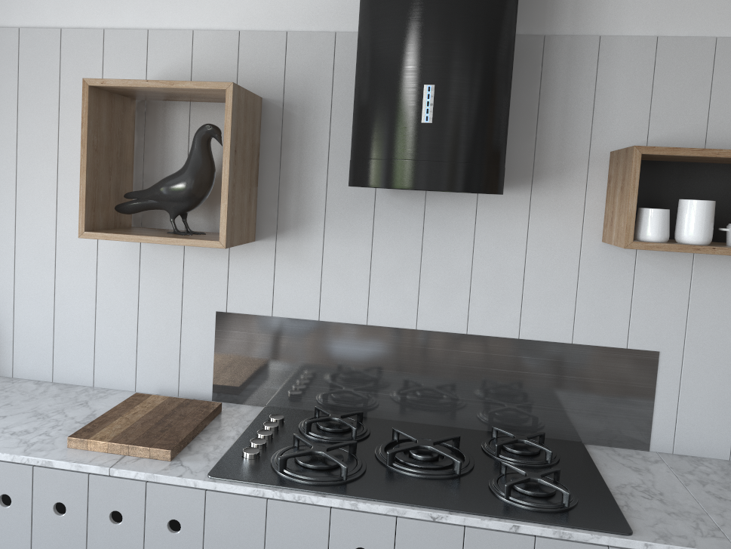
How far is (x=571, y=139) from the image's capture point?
6.44 ft

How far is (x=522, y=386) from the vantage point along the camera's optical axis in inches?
81.2

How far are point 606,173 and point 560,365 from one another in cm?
58

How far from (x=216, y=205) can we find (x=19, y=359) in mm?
898

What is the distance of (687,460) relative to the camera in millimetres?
1998

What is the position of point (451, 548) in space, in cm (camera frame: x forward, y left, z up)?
(155, -19, -62)

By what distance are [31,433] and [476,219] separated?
1.41 metres

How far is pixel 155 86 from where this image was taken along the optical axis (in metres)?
1.78

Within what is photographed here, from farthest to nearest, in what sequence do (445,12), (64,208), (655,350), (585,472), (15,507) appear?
(64,208)
(655,350)
(585,472)
(15,507)
(445,12)

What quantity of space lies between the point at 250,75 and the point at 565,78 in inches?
37.1

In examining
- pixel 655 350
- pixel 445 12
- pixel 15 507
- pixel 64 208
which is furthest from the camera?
pixel 64 208

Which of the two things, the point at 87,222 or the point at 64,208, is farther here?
the point at 64,208

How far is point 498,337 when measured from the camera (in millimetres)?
2053

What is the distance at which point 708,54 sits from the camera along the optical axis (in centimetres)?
189

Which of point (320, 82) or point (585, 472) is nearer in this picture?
point (585, 472)

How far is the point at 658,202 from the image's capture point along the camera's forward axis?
1953 millimetres

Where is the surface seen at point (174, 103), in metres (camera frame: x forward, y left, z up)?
(2.08, 0.61, 0.55)

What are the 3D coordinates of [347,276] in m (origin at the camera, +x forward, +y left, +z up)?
(2.09, 0.06, -0.01)

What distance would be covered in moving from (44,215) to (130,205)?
17.1 inches

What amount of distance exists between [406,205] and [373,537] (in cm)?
95

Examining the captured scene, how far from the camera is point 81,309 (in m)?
2.20

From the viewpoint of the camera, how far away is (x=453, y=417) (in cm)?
210
